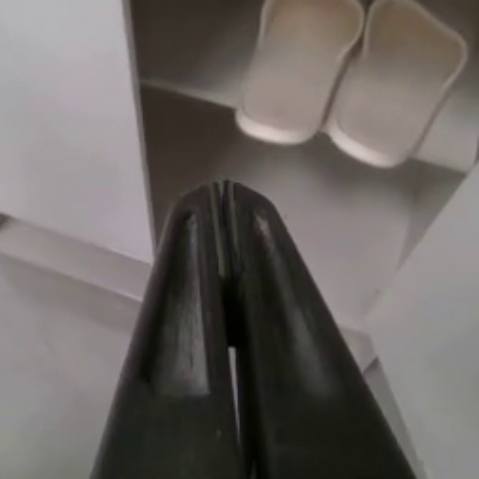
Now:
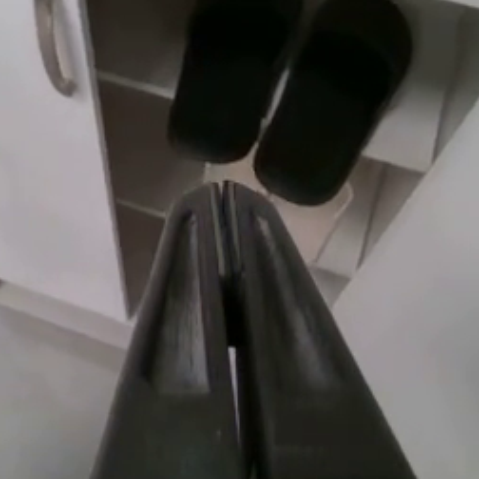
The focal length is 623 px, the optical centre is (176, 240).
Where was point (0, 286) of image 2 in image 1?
[3, 226]
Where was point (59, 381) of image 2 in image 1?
[67, 341]
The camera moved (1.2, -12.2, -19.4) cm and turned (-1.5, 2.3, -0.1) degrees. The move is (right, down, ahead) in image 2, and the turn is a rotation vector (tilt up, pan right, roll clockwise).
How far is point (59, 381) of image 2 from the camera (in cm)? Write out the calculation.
In image 1: (67, 341)
Lens distortion: small
Corrected for the turn = (67, 341) rotated by (1.5, -2.3, 0.1) degrees = (41, 325)
Parallax in y = 325 - 381 = -56 px
Pixels from centre = 325 - 240 = 85 px
Depth = (focal length * move down - pixels from centre * move ahead) / parallax = (623 * (-12.2) - 85 * (-19.4)) / (-56) = (-7600.6 - (-1649)) / (-56) = -5951.6 / (-56) = 106.3 cm
